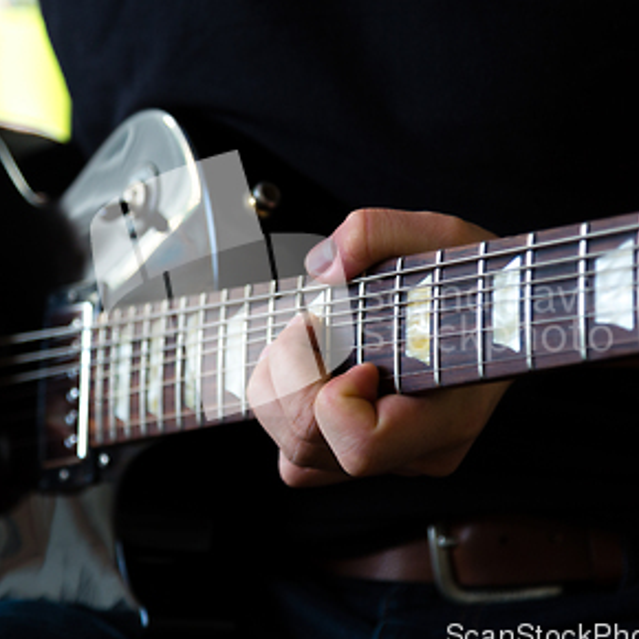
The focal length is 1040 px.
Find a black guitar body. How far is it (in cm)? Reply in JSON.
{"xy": [45, 287], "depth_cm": 47.6}
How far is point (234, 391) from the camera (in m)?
0.361
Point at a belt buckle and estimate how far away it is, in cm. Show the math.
Position in the image: (472, 593)
Opposite edges: (428, 554), (549, 598)
Size in pixels = √((549 - 428)² + (598 - 554)²) = 129 px
Real size ≈ 5.1 cm
Depth = focal length × real size / size in pixels = 1040 × 5.1 / 129 = 41.1 cm
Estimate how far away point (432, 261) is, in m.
0.323
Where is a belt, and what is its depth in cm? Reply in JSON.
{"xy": [521, 560], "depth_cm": 41.0}
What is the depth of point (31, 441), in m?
0.474
